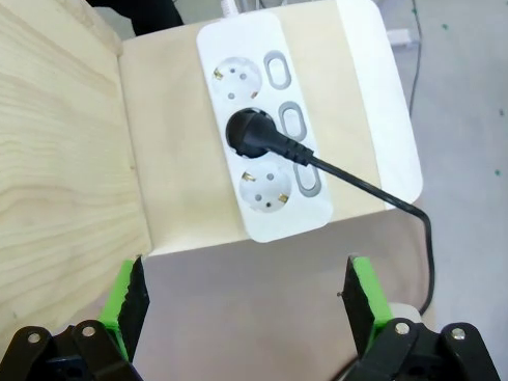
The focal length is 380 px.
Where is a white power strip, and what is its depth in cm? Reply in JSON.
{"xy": [282, 195], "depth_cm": 27.8}
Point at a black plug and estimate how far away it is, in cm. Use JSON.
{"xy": [252, 135], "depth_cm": 25.9}
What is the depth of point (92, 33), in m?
0.266
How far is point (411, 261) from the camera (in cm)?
36.2
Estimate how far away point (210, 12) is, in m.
1.367
